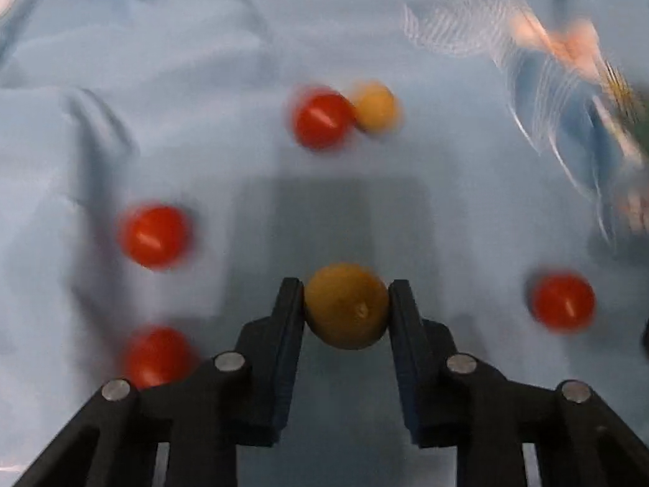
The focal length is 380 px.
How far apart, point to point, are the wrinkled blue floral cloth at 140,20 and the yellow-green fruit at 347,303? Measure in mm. Around 226 millimetres
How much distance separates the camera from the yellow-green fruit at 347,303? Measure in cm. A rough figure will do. Around 10 centimetres
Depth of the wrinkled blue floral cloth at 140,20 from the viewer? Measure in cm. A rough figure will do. Around 21 centimetres
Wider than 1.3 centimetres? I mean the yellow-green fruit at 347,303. Yes
